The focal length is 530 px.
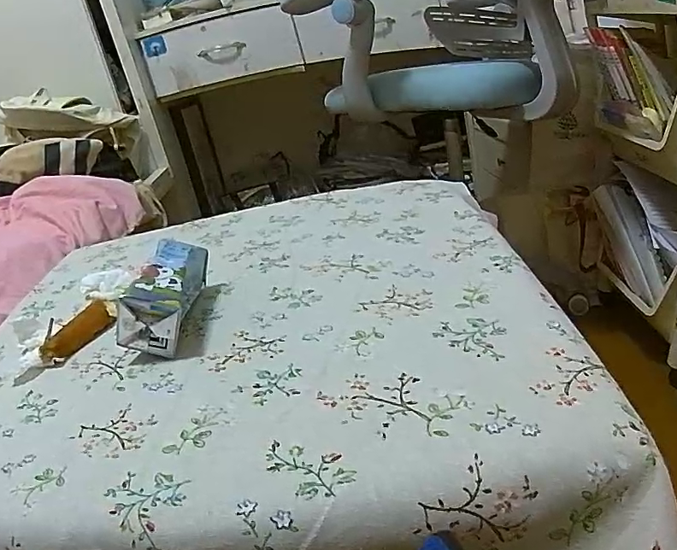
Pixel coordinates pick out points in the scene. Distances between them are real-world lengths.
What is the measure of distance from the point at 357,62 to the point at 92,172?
58.2 cm

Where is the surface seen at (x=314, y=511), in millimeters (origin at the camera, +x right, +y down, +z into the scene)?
(-7, 100, 210)

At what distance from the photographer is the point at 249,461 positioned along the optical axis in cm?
24.4

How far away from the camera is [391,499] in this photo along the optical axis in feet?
0.695

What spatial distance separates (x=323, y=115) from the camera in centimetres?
189.4

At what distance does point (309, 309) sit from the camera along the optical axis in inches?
15.56

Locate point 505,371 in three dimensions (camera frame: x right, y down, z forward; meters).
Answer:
(0.095, 0.048, 0.282)

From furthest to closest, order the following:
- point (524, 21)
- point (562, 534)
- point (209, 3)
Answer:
point (209, 3) > point (524, 21) > point (562, 534)

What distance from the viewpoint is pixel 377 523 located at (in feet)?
0.681

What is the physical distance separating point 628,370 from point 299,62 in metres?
1.077

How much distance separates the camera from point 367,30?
0.791m

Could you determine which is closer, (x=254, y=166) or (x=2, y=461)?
(x=2, y=461)

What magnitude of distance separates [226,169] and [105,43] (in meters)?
0.753

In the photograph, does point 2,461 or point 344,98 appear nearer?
point 2,461

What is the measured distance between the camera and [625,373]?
3.109 feet

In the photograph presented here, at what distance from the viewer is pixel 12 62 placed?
1214mm

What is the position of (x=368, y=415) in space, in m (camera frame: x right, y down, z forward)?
(0.017, 0.071, 0.265)

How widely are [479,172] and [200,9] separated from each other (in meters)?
0.884

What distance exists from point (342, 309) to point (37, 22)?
135.5 centimetres

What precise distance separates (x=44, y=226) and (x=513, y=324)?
0.693 meters

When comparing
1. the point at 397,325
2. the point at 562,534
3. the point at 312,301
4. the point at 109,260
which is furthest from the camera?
the point at 109,260

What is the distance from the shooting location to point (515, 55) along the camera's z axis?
2.750 feet

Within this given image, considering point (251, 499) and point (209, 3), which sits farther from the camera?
point (209, 3)
